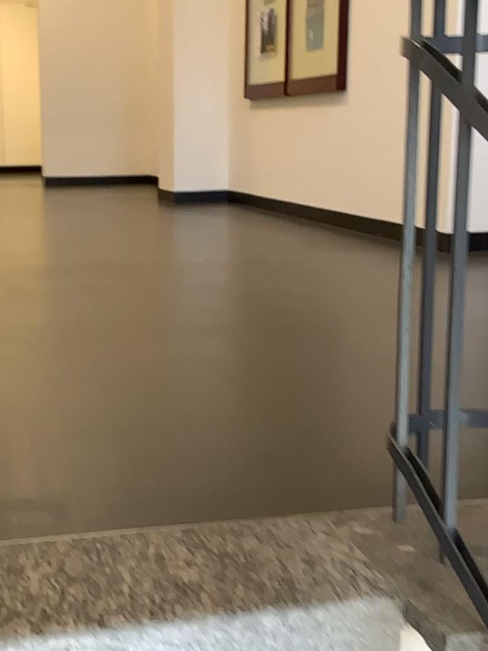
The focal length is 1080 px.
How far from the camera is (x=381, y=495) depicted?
6.21ft

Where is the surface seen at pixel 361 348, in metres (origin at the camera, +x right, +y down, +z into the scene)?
(0.33, 0.07, 3.10)

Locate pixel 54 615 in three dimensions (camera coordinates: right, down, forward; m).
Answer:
(-0.25, 0.39, 1.41)

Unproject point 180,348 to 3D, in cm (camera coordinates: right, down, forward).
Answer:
(-18, 7, 305)

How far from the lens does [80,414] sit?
2367 millimetres

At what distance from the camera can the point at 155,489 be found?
1.88 metres

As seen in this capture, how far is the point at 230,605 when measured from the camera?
145 centimetres

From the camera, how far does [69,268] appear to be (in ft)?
14.6

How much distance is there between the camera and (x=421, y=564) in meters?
1.59

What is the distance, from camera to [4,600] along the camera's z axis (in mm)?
1444

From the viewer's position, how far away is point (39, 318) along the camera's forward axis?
346 centimetres

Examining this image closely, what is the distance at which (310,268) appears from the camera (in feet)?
14.8
